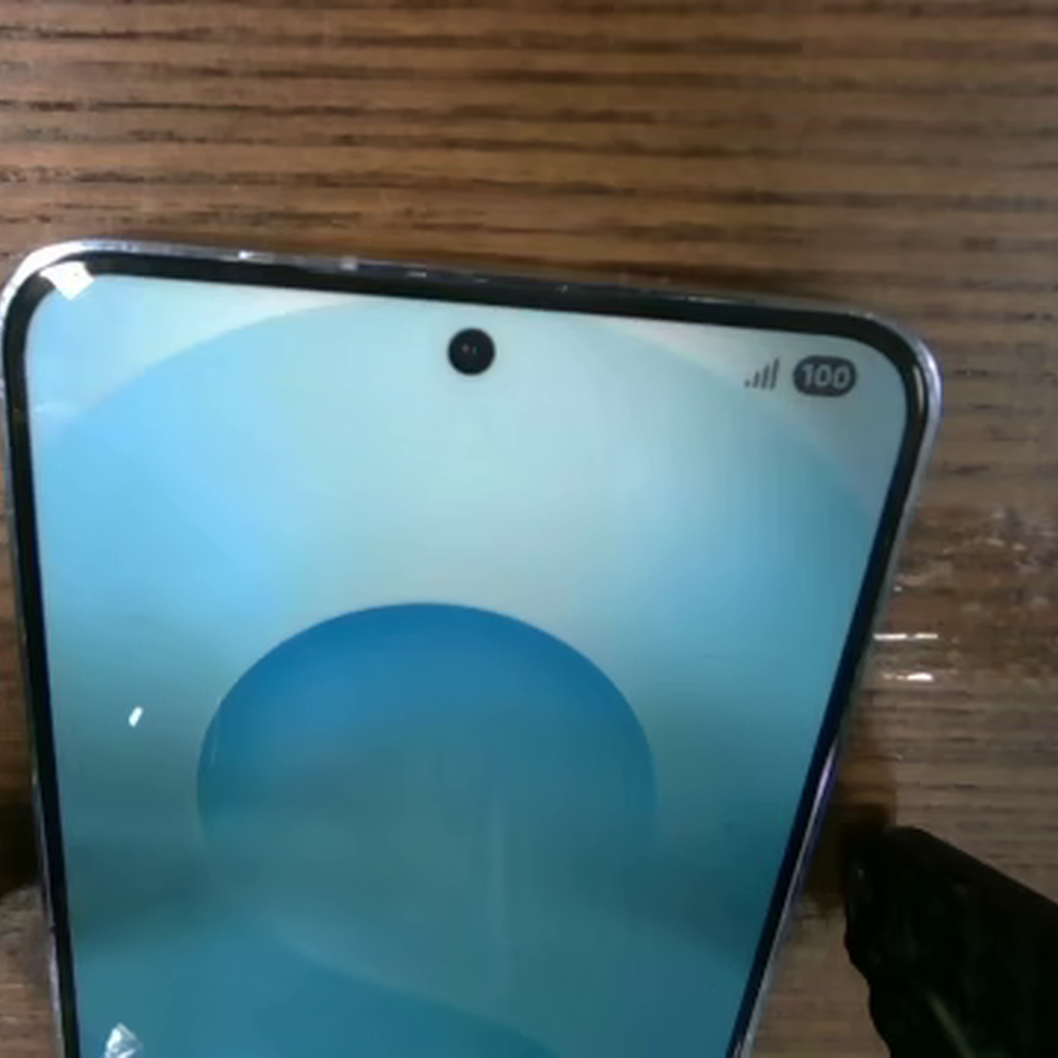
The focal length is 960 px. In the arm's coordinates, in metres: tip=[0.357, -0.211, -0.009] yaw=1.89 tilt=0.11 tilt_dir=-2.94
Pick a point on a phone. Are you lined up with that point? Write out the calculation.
Phone: at (456, 518)
Where the gripper would land: (418, 869)
Gap right in the picture ≈ 0.003 m
Gap up in the picture ≈ 0.039 m
Picture right, in the arm's axes = (cos(yaw), sin(yaw)) = (cos(1.89), sin(1.89)) = (-0.314, 0.949)
Picture up, in the arm's axes = (-sin(yaw), cos(yaw)) = (-0.949, -0.314)
Move = gap right × picture right + gap up × picture up = 0.003 × (-0.314, 0.949) + 0.039 × (-0.949, -0.314) = (-0.038, -0.009) m
Target = tip + move = (0.357, -0.211) + (-0.038, -0.009) = (0.319, -0.220) m
Distance to move = √((-0.038)² + (-0.009)²) = 0.039 m
Lined up (within 0.02 m)? 0.039 ≥ 0.02, so no
